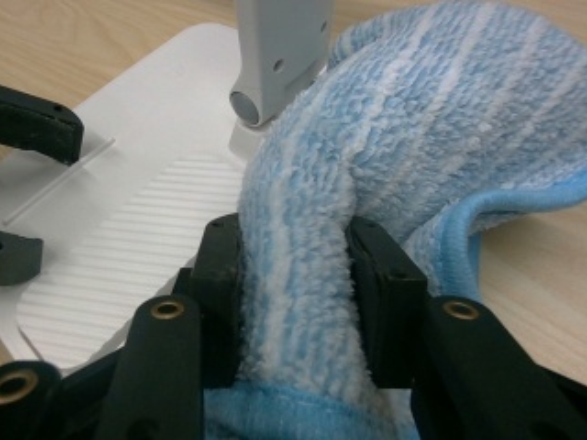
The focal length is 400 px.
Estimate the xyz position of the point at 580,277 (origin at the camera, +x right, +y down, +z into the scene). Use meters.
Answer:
(0.093, 0.019, 0.139)

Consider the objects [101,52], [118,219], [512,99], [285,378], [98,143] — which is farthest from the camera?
[101,52]

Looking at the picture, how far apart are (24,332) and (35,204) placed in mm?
58

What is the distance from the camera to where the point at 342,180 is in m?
0.09

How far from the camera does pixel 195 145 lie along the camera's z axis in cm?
16.3

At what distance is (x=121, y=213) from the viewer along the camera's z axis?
13.9 centimetres

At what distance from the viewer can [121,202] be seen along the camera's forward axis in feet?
0.49

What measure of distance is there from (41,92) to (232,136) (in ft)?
0.45

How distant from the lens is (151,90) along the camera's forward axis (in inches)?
7.34

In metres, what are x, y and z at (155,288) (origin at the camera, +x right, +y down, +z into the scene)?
(-0.044, 0.022, 0.121)

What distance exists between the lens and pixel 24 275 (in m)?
0.12

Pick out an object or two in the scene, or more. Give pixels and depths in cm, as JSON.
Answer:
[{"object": "bunched blue cloth", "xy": [454, 120], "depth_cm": 9.5}, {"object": "lamp post", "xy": [279, 54], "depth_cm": 12.1}]

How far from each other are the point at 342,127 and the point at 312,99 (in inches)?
0.46

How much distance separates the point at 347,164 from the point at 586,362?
0.317 ft

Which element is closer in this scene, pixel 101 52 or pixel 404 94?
pixel 404 94

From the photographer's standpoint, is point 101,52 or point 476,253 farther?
point 101,52

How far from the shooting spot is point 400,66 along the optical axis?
9.3 centimetres

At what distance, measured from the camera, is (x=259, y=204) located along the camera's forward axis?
0.09m
